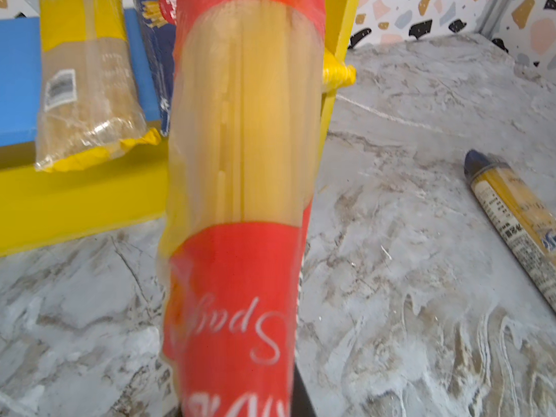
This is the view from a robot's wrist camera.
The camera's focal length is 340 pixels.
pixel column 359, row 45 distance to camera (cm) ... 71.6
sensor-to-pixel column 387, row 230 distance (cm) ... 41.4
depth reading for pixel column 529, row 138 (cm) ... 54.8
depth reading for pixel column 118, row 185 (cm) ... 40.1
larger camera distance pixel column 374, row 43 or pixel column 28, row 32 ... pixel column 374, row 43
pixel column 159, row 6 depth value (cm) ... 31.7
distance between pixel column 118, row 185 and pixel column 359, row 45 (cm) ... 56.5
